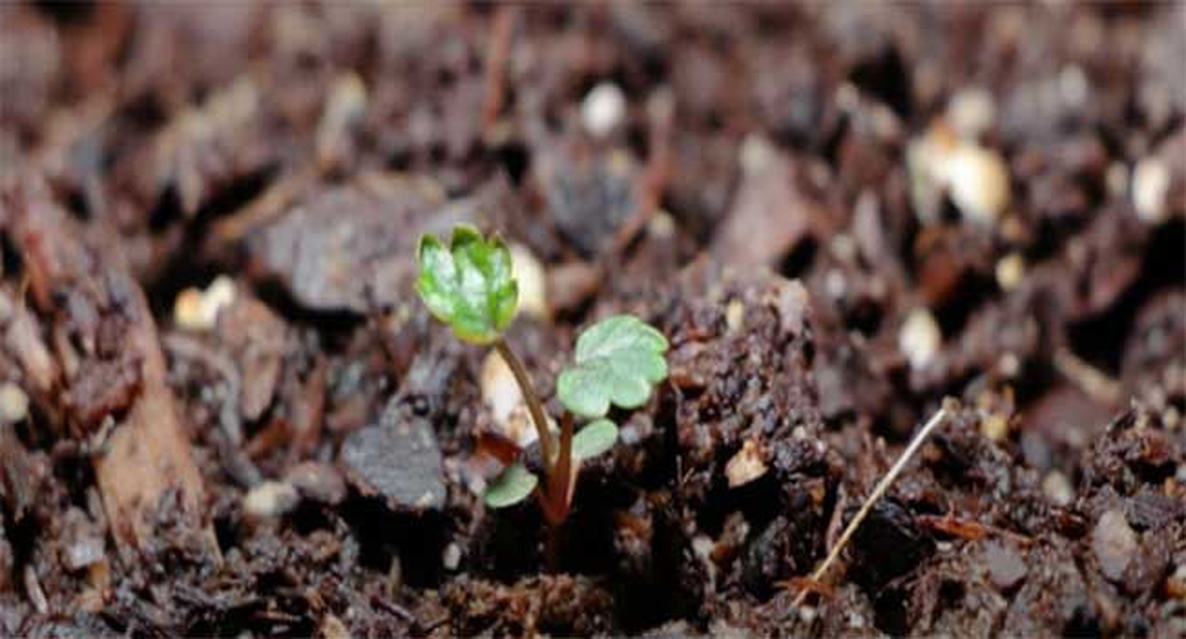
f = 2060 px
Which is the more distant of the young sprout at (581, 386) and the small pebble at (978, 183)?
the small pebble
Depth reading at the plant stem at (530, 400) (millimeters)?
about 106 millimeters
Distance, the dry stick at (874, 497) to the small pebble at (978, 183) (millimeters)?
about 39 millimeters
Find the real distance, not the image one, between the young sprout at (581, 386) and the dark stone at (396, 462). (Unit: millimeters)
about 16 millimeters
Of the two, the dry stick at (874, 497) and point (1102, 137), which is closest to the camera?
the dry stick at (874, 497)
